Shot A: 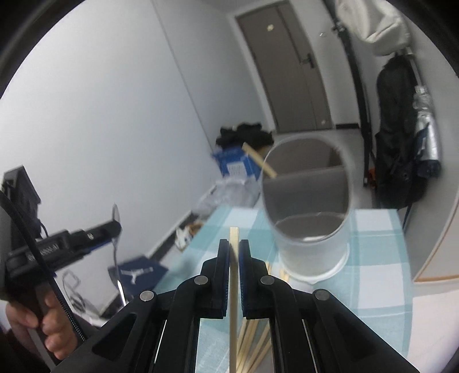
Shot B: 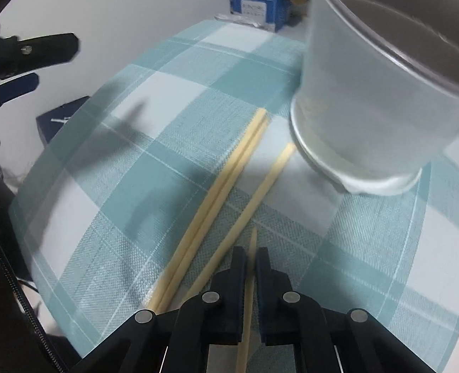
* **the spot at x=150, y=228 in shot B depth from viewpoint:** 133 mm.
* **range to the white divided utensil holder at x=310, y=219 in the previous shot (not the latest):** 189 mm.
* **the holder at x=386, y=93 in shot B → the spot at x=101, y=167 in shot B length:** 191 mm.
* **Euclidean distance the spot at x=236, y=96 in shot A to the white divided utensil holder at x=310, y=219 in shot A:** 1924 mm.
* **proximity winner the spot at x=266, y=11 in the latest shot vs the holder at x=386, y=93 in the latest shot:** The holder at x=386, y=93 in the latest shot.
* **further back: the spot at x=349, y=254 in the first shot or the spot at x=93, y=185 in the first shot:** The spot at x=93, y=185 in the first shot.
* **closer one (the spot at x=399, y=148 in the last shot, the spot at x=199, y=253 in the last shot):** The spot at x=399, y=148 in the last shot.
